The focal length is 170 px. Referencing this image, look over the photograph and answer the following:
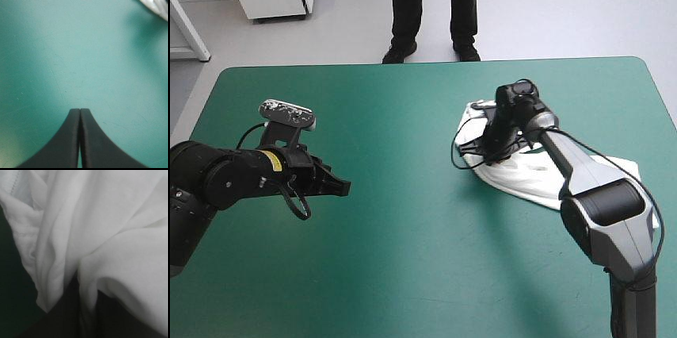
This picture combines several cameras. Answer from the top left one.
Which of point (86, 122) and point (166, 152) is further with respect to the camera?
point (166, 152)

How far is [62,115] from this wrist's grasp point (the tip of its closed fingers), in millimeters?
237

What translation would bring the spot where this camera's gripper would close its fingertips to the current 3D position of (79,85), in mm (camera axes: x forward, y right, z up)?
(244, -8, 21)

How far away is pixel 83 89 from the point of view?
1.194 feet

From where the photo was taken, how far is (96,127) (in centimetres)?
9.2

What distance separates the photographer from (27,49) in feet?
1.233

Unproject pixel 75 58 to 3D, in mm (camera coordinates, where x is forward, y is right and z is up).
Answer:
(377, -20, 56)

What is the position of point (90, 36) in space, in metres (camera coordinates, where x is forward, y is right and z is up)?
(0.390, 0.015, 0.108)

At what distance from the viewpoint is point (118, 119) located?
0.356 m

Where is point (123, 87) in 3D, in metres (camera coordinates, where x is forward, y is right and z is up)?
(0.370, 0.084, -0.008)

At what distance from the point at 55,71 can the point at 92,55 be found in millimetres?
89

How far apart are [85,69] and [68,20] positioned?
0.125 meters

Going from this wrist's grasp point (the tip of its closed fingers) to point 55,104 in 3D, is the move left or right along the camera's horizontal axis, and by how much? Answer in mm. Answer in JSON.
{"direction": "left", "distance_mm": 56}

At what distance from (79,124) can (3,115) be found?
0.975ft

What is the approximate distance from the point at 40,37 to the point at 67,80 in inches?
4.68

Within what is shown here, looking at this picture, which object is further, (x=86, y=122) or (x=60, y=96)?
(x=60, y=96)

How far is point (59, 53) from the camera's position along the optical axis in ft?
1.238

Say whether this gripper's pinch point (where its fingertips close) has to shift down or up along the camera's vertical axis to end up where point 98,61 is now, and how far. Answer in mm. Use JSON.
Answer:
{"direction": "up", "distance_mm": 75}

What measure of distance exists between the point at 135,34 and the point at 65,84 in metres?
0.197

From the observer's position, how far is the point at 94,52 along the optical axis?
0.382 m

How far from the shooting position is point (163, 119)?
14.22 inches

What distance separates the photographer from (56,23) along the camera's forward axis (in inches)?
15.42

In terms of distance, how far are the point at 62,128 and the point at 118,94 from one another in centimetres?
28.8

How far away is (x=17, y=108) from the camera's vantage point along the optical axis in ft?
1.146

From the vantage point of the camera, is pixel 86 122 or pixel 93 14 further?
pixel 93 14
